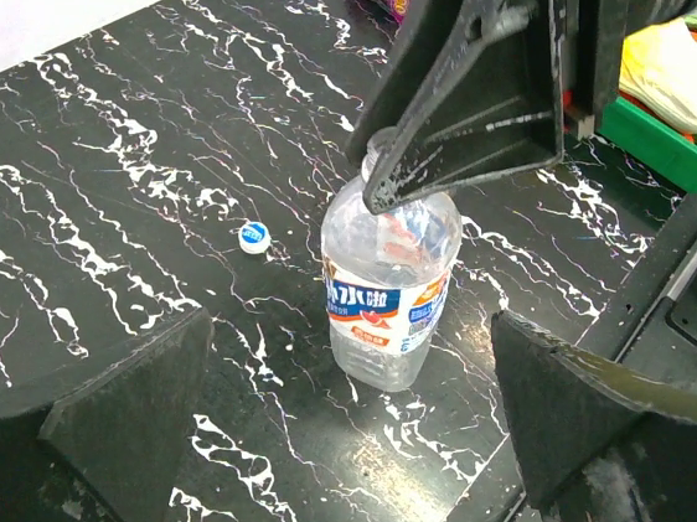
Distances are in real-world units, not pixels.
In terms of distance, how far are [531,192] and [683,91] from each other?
19.6 centimetres

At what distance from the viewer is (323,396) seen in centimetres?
43.5

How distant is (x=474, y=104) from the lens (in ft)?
0.599

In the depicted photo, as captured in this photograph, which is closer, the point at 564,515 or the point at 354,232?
the point at 564,515

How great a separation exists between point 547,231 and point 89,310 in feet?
1.587

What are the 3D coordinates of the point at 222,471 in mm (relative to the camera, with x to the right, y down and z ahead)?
(-104, 174, 399)

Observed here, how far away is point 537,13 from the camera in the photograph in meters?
0.154

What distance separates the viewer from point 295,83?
2.045ft

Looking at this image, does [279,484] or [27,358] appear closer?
[279,484]

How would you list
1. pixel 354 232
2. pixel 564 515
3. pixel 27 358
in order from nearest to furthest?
pixel 564 515
pixel 354 232
pixel 27 358

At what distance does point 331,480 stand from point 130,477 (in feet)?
1.100

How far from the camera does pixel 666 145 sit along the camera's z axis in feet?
1.843

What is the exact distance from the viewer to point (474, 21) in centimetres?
15.9

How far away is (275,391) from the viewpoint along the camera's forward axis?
1.422 feet

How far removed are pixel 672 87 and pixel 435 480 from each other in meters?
0.493

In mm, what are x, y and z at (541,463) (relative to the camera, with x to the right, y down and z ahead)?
(44, 46, 109)

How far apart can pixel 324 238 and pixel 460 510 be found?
28.7cm

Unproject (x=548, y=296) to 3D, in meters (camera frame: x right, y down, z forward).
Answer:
(0.210, 0.038, 0.503)

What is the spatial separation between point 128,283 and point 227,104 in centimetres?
25.6

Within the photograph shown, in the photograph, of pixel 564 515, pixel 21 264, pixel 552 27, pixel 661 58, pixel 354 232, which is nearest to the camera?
pixel 564 515

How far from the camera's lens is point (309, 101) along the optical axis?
0.609 meters

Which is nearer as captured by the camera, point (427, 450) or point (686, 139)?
point (427, 450)

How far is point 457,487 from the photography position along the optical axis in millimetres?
407
